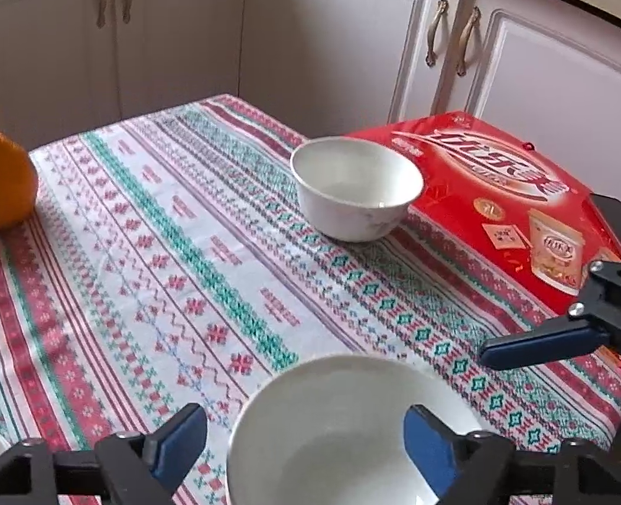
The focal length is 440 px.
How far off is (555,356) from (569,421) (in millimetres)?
142

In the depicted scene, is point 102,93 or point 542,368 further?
point 102,93

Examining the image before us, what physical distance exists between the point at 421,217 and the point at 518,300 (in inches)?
4.75

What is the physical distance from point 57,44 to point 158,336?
2.914ft

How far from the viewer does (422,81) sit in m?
0.824

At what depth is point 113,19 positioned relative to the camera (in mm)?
866

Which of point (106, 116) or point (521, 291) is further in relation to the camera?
point (106, 116)

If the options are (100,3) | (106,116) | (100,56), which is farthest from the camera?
(106,116)

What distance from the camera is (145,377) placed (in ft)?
0.825

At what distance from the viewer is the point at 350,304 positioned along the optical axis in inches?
12.60

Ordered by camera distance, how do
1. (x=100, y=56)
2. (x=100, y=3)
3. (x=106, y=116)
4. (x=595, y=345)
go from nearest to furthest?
(x=595, y=345) → (x=100, y=3) → (x=100, y=56) → (x=106, y=116)

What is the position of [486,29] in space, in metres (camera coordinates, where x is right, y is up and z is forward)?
(0.317, 0.418, 0.689)

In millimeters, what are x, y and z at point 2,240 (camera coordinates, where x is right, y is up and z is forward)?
(-275, 19, 326)

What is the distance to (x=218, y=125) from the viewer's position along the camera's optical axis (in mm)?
518

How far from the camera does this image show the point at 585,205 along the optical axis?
0.531 metres

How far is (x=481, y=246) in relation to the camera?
41.5 centimetres

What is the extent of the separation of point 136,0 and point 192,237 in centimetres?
85.9

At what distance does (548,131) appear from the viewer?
0.691 m

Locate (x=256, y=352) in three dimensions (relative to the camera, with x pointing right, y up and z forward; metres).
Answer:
(-0.035, -0.064, 0.278)

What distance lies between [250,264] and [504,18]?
66.2cm

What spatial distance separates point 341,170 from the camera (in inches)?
15.94

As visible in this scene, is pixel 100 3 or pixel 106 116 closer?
pixel 100 3

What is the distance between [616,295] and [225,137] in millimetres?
432
